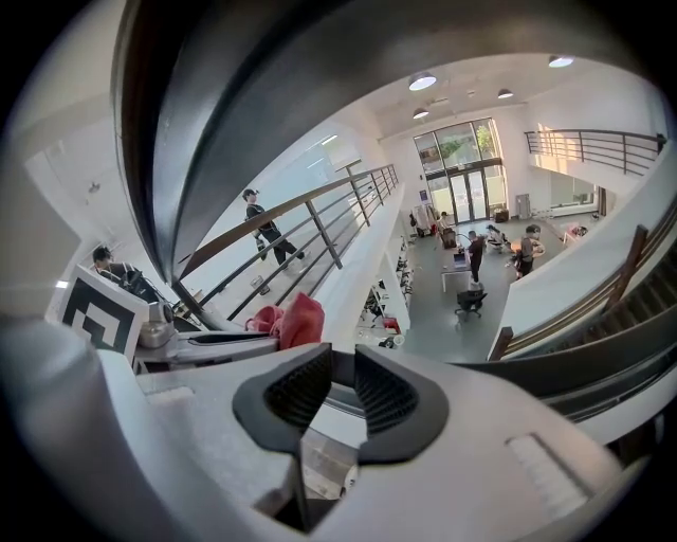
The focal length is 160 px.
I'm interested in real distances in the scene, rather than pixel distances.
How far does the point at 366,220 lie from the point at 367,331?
3.07 m

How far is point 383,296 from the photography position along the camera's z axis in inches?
145.83

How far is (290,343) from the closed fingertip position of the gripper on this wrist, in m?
0.07

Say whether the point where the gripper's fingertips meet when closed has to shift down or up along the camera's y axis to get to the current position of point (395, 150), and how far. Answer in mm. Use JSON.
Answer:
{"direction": "up", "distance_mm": 4533}

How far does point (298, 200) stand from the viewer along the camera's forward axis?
126.4 centimetres

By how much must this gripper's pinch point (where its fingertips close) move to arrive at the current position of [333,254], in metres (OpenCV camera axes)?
(-0.088, -0.156, 1.497)

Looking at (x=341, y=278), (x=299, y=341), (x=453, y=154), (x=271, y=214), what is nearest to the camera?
(x=299, y=341)

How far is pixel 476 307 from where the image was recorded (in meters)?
2.60

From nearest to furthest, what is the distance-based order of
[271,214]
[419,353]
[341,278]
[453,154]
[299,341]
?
[299,341], [271,214], [341,278], [419,353], [453,154]

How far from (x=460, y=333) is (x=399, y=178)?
5.88m

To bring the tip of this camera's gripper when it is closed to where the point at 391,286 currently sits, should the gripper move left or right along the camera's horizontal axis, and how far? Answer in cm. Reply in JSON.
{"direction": "right", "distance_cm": 93.3}

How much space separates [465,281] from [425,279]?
1.16 metres

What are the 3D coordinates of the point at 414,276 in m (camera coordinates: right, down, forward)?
(2.270, 0.390, 4.805)

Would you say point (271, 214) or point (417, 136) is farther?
point (417, 136)

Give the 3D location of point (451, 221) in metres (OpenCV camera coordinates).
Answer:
(4.754, -1.887, 6.070)

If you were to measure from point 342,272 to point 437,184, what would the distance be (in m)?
6.43

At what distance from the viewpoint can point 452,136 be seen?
4.27 meters

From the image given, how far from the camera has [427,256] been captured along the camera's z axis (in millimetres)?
5295

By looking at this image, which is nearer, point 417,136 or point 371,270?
point 371,270

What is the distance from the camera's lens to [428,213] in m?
5.89

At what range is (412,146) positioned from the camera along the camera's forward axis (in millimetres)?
4984

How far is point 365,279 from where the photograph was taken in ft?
5.42

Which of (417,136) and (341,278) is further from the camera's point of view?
(417,136)

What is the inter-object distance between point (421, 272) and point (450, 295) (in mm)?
1333

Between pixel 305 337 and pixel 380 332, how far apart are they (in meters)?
4.26

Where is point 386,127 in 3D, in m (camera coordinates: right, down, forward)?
(1.623, -5.123, 4.720)

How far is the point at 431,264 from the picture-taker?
492.4 centimetres
